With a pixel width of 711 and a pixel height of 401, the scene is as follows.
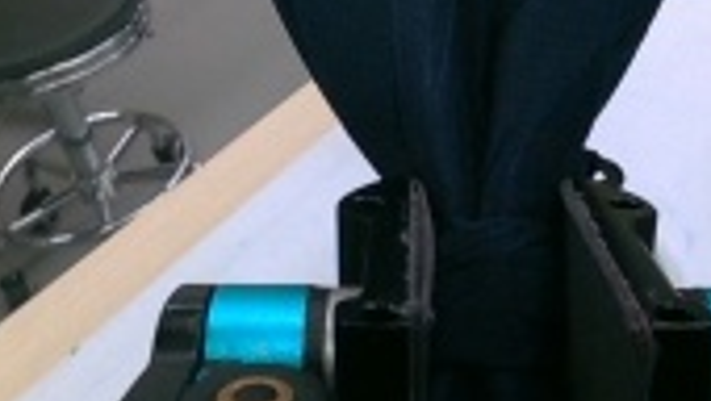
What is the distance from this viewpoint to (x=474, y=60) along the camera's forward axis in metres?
0.10

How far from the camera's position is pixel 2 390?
413mm

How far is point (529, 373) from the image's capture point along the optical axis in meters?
0.09

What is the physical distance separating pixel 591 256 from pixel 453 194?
0.02 metres

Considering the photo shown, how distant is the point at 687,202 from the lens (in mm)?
407

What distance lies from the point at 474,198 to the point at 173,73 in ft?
6.09

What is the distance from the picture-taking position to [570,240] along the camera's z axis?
0.302 feet

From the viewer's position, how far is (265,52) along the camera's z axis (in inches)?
74.50

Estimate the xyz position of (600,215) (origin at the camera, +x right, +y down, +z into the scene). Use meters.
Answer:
(0.025, 0.001, 0.091)

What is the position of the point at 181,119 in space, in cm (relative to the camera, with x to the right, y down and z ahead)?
(-32.4, -15.4, 173.7)

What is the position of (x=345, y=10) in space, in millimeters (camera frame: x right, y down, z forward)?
(-1, -20, 97)

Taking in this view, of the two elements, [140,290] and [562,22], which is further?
[140,290]

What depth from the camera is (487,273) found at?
0.09m

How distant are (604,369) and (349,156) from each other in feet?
1.32

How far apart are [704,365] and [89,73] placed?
1155 millimetres

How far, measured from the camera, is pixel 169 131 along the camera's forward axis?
1524mm

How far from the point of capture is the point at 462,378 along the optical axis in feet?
0.31

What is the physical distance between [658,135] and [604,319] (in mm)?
390
